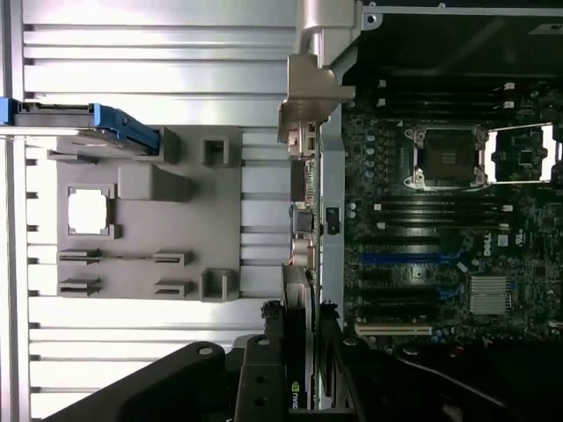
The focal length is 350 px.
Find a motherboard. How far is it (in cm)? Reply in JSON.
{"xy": [454, 232], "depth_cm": 40.2}
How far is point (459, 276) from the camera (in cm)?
40.4
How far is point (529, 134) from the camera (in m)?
0.40
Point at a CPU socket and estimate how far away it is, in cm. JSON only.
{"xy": [449, 156], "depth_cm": 39.8}
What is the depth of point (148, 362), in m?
0.42
